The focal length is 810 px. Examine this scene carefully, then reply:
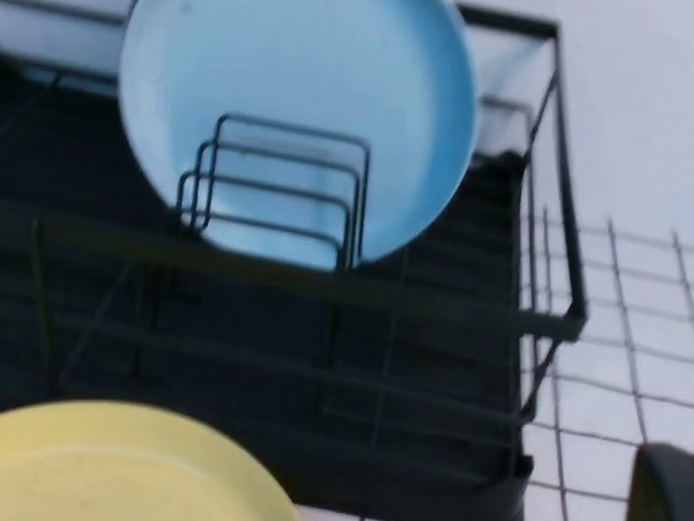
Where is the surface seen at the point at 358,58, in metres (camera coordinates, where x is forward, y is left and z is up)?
(0.466, -0.007, 0.115)

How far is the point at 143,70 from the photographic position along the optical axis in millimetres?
449

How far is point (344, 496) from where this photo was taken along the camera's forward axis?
39.0 cm

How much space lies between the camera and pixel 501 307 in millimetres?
317

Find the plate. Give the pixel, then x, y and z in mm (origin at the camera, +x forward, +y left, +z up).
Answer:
[97,502], at (363, 110, -107)

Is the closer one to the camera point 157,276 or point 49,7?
point 157,276

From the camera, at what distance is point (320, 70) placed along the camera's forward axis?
0.469 m

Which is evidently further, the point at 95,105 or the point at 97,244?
the point at 95,105

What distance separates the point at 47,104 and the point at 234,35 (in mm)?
223

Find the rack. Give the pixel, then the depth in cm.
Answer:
[273, 344], 45.9 cm

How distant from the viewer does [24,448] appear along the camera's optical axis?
0.368 meters

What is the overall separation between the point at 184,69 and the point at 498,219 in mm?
251

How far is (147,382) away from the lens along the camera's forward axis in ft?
1.388

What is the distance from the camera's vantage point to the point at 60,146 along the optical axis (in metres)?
0.577

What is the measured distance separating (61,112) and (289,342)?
27.8cm

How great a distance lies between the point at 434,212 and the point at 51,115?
311 mm

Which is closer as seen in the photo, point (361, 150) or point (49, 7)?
point (361, 150)

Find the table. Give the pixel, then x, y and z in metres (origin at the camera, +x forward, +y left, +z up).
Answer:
(691, 344), at (0.541, -0.229, -0.056)

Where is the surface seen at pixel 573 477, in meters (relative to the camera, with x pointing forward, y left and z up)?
(0.438, -0.121, -0.117)

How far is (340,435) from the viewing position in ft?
1.362
